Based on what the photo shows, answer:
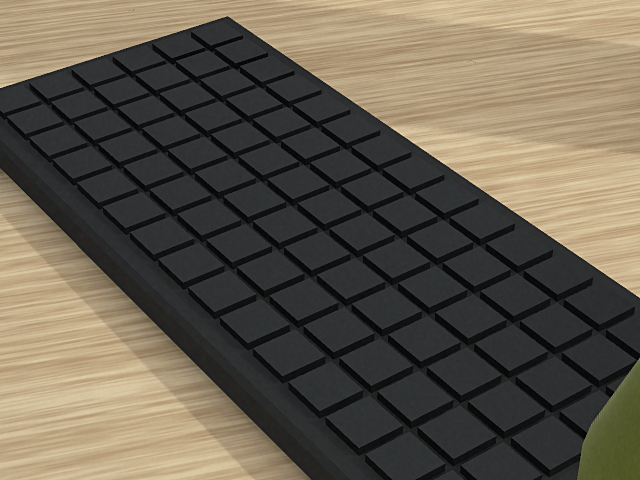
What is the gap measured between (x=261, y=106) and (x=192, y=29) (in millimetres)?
77

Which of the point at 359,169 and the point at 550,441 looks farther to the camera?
the point at 359,169

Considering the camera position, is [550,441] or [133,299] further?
[133,299]

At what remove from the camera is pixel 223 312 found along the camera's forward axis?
0.461 metres

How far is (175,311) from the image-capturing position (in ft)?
1.522

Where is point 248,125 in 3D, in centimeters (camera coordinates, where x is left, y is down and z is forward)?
(2.7, -4.4, 55.1)

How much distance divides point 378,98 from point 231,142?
0.284 feet

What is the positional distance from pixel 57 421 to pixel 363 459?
3.88 inches

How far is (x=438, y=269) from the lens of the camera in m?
0.477

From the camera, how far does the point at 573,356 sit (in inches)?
17.37

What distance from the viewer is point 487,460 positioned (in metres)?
0.404

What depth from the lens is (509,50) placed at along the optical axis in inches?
25.05

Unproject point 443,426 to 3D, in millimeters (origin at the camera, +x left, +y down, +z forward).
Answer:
(-36, 54, 416)

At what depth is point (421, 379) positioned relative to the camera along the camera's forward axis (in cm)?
43.2

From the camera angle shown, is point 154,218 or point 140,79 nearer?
point 154,218

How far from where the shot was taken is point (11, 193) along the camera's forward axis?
1.782 feet

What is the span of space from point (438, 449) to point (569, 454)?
0.121ft
